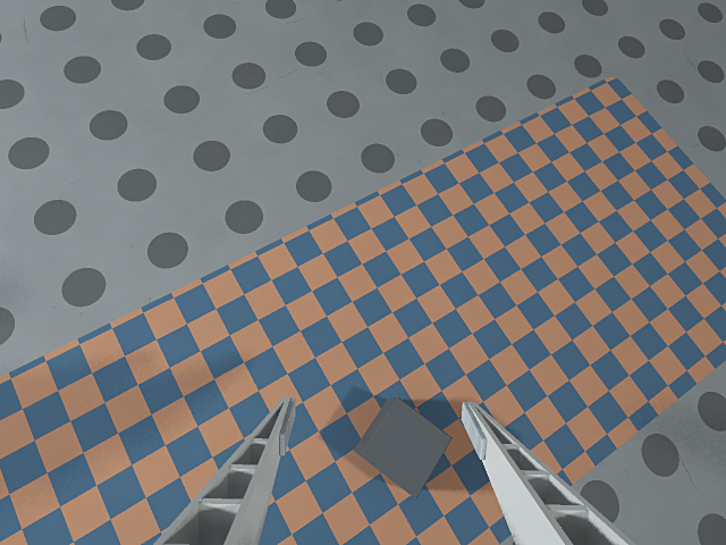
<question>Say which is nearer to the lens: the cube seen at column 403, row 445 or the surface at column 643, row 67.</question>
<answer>The cube seen at column 403, row 445.</answer>
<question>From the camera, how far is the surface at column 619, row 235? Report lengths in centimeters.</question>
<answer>Approximately 35.4 centimeters.</answer>
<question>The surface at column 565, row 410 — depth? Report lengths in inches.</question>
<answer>Approximately 11.9 inches.</answer>
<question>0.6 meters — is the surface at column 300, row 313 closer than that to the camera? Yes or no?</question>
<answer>Yes.</answer>
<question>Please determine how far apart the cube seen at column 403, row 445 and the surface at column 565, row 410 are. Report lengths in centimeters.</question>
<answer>Approximately 13.1 centimeters.</answer>
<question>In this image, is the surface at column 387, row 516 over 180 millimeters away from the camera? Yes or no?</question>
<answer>Yes.</answer>
